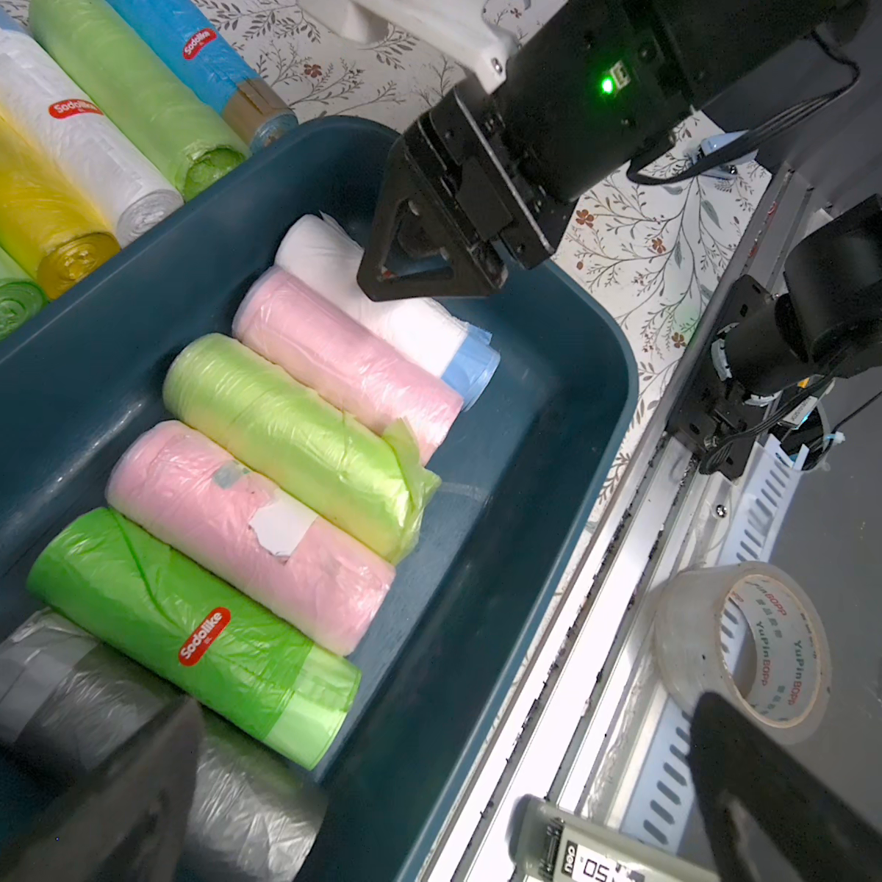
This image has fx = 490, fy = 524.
The gap from the gripper tips to the grey roll at (81, 703) is around 18.0 cm.
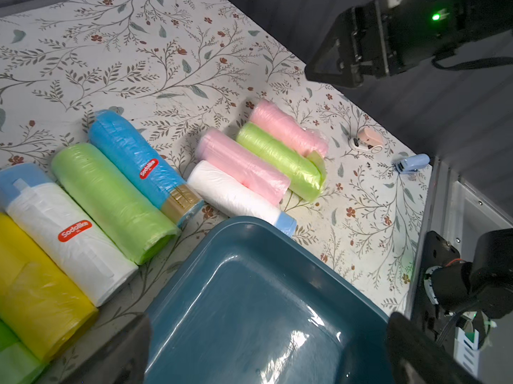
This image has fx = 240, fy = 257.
The gap from the gripper tips to the yellow roll at (12, 279) is around 22.9 cm.
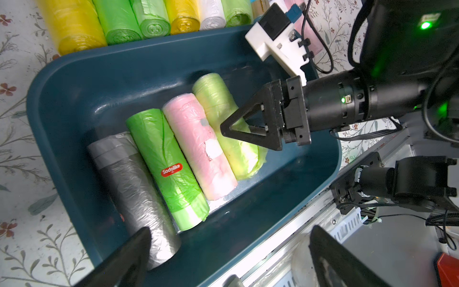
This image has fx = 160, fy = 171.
The gap from the gripper tips to the pink roll at (196, 139) is around 12.3 cm.
